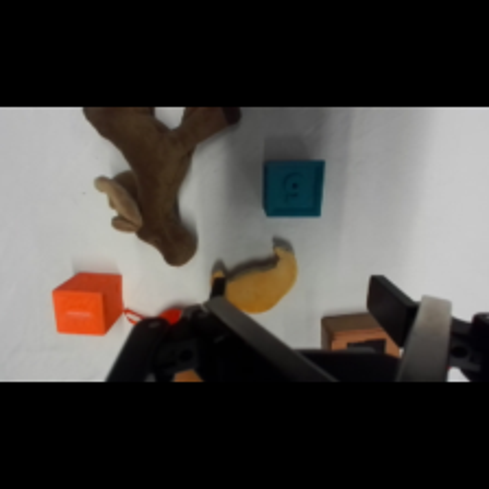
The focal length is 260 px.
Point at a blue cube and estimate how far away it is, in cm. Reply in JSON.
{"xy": [293, 188], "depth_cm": 26.7}
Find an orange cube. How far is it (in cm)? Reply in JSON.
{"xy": [88, 302], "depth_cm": 29.6}
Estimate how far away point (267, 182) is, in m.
0.265
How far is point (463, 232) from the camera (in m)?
0.330
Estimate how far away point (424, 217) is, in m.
0.324
